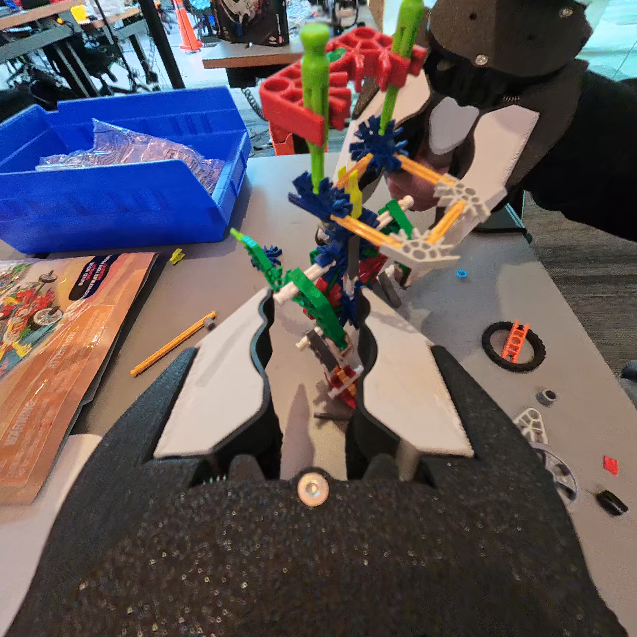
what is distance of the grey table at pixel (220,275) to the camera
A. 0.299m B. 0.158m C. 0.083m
A.
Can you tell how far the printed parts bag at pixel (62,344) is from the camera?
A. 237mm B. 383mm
A.
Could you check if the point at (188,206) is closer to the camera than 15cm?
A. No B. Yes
A.
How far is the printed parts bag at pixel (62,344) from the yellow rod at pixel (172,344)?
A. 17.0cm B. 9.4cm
B.
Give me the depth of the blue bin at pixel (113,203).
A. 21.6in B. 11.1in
B.
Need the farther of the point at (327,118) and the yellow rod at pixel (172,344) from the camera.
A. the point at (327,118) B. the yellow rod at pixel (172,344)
B.
